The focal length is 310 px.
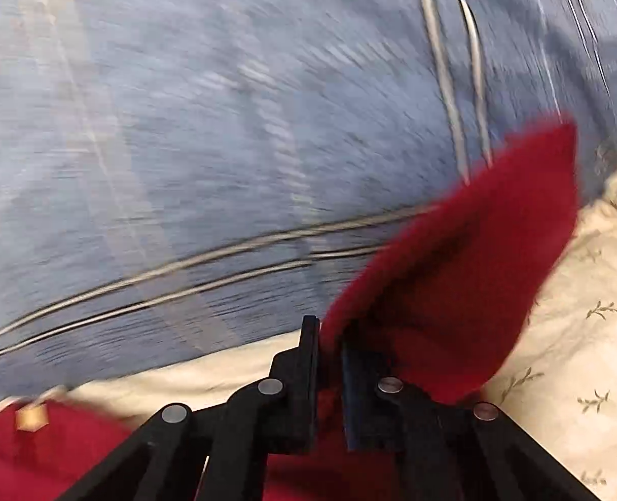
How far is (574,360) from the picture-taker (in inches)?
4.57

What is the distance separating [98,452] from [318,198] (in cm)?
21.5

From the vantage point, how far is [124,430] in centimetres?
15.4

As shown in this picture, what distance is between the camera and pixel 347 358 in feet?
0.278

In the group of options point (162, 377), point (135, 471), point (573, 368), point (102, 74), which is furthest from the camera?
point (162, 377)

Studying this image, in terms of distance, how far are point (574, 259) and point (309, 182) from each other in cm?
18.4

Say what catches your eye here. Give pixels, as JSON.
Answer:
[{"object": "label", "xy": [30, 417]}]

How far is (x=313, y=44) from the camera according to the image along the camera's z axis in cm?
8.4

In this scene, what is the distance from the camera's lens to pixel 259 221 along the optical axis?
11.6 centimetres

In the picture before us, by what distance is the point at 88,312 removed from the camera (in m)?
0.131

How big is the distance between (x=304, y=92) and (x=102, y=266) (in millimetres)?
112

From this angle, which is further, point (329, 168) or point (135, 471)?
point (329, 168)

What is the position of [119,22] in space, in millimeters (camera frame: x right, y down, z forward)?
(-67, -78, 71)

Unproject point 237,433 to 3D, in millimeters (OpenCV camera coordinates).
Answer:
(-16, 40, 58)

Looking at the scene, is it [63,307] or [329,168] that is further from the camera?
[63,307]

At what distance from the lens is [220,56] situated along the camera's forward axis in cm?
8.4

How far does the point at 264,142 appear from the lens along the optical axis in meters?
0.100

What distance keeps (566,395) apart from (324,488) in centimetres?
12.9
